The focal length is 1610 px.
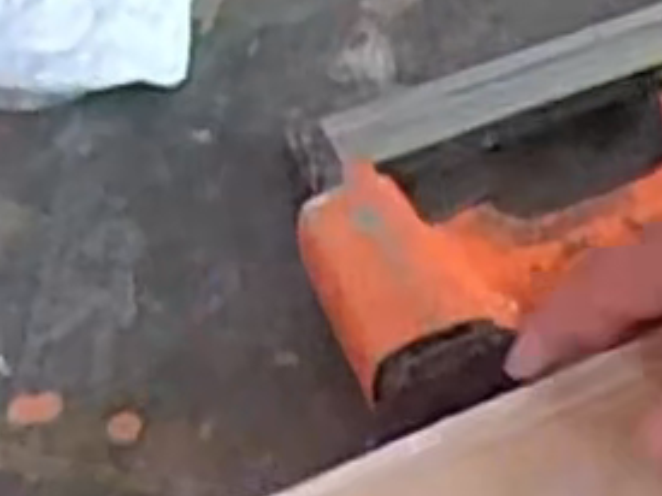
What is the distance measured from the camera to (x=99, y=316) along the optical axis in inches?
25.58

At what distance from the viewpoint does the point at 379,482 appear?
504mm

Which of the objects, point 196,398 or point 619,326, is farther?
point 196,398

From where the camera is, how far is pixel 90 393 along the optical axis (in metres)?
0.633

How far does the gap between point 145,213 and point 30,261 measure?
1.98 inches

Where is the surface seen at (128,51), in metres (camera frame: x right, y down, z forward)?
(-0.087, -0.085, 0.708)

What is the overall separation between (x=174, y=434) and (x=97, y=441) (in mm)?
29

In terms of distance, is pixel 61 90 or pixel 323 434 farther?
pixel 61 90

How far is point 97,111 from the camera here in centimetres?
71.3

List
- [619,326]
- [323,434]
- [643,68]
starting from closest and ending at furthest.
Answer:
[619,326] < [323,434] < [643,68]

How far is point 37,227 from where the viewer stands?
680mm

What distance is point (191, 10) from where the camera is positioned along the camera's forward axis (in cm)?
71.8

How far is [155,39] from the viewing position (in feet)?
2.320

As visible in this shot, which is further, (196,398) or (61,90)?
(61,90)

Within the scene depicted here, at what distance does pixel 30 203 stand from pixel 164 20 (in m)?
0.098

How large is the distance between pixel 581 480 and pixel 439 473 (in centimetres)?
4.5

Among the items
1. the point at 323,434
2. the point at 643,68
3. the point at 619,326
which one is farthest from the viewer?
the point at 643,68

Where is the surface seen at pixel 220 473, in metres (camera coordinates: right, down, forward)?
(-0.041, 0.084, 0.606)

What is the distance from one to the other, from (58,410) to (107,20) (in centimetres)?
17.7

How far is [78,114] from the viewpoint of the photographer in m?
0.714

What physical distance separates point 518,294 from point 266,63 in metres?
0.197

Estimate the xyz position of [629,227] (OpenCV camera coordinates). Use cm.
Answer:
(11.2, -0.8, 59.7)

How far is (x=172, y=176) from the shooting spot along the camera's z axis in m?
0.691
